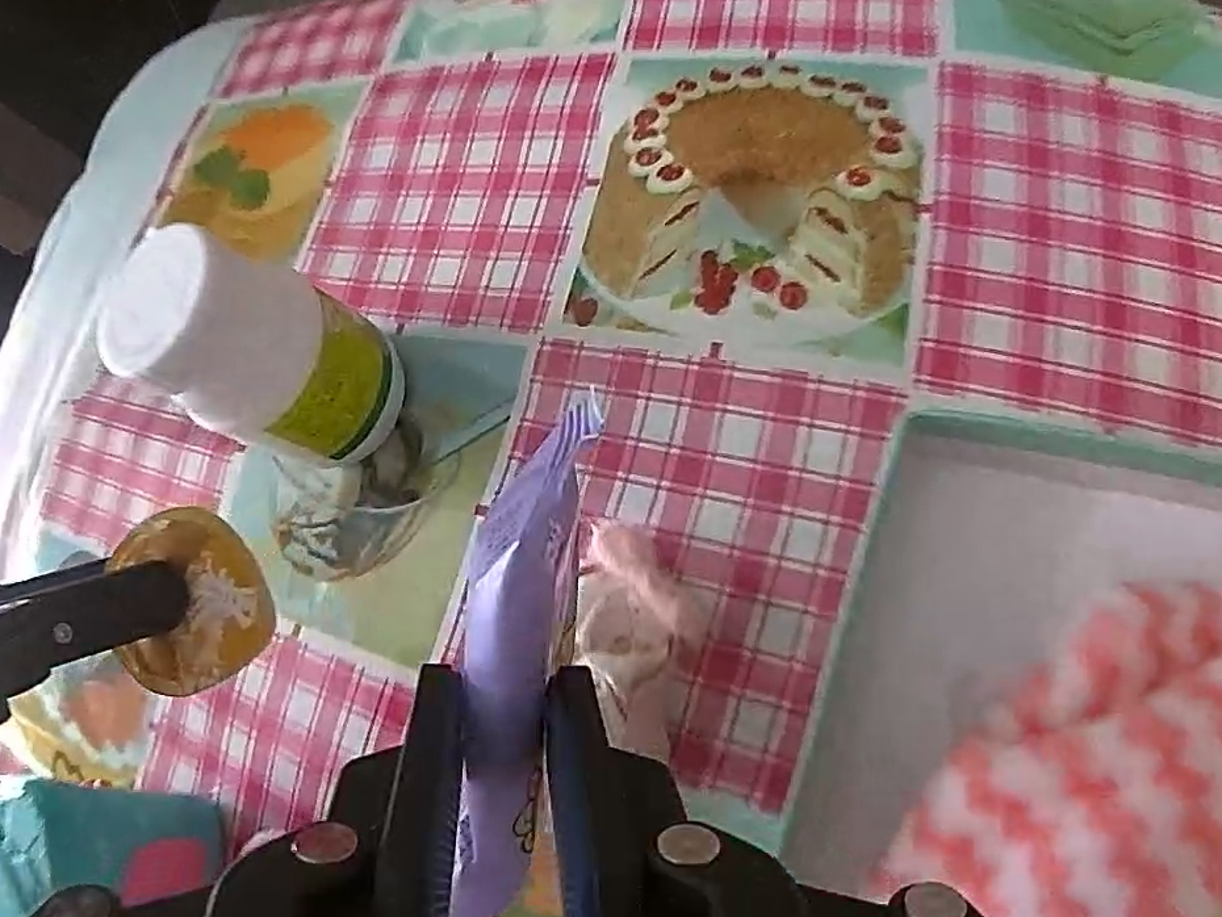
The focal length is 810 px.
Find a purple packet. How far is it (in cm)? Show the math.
Pixel: (519, 566)
Endpoints: (461, 663), (548, 677)
Span in the image = sqrt((548 - 461)**2 + (677 - 663)**2) = 88 px
Real span ~ 1.3 cm
Distance = focal length * real span / span in the image = 810 * 1.3 / 88 = 12.0 cm
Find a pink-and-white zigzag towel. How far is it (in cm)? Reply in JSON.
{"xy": [1139, 786], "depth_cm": 11.3}
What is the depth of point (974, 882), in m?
0.140
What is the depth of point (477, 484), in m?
0.268
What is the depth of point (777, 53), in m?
0.252
